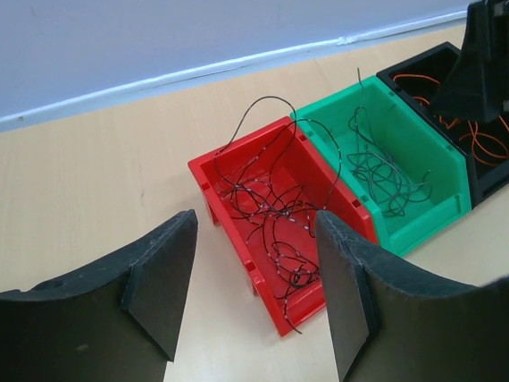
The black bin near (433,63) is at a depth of 43.4 centimetres.
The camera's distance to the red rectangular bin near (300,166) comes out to 37.7 centimetres.
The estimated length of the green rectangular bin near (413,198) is 18.2 centimetres.
